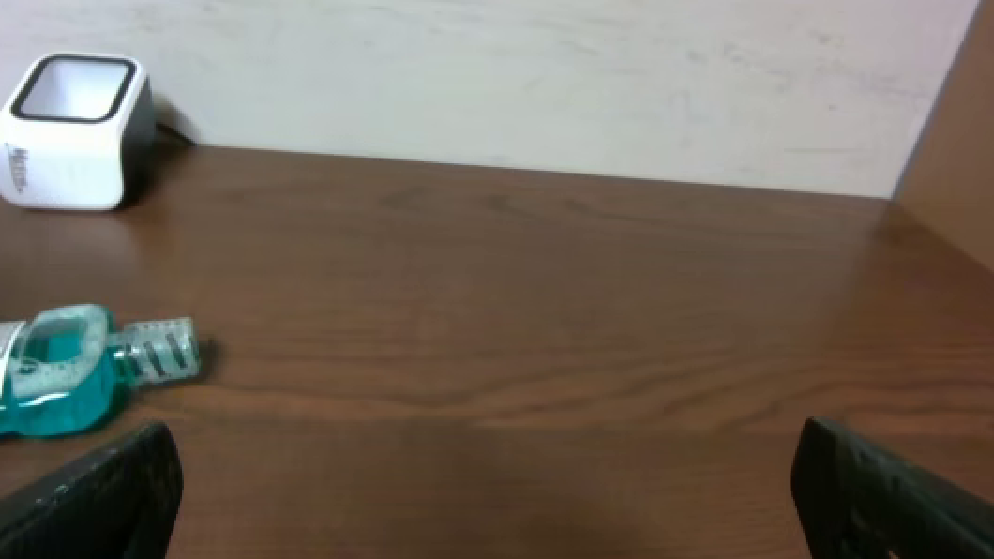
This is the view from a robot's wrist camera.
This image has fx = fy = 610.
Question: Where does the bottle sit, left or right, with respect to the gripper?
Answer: Left

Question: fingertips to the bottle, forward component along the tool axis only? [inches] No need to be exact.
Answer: 6in

